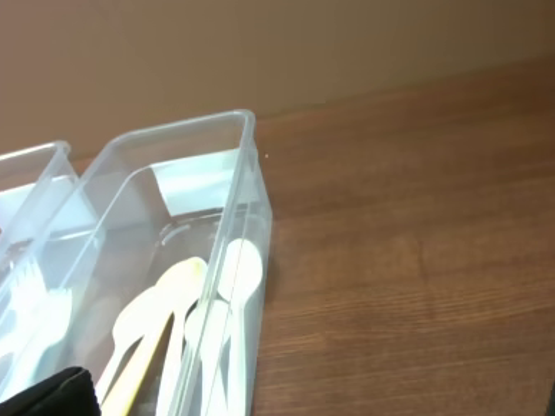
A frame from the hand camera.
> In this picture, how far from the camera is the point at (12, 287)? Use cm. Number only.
32.7
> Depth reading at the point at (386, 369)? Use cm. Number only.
27.5
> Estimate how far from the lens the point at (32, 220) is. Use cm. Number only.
39.0
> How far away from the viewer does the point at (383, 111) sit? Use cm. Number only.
55.7
